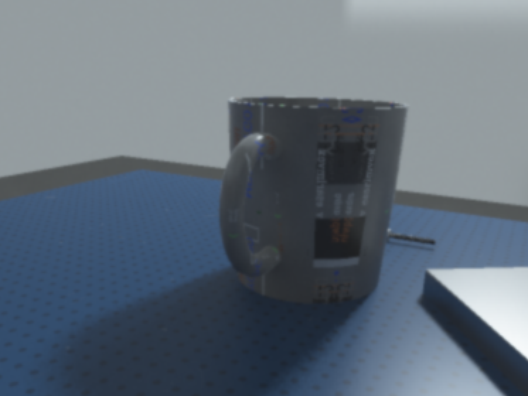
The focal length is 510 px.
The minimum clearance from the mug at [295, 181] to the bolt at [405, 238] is 41 mm.
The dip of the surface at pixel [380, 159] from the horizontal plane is 87°.
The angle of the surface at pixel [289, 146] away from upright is 2°.
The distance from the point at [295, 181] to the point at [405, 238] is 135 mm.
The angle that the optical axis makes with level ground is 13°.
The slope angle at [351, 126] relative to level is 88°.
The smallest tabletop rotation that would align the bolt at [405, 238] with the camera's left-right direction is 27°.
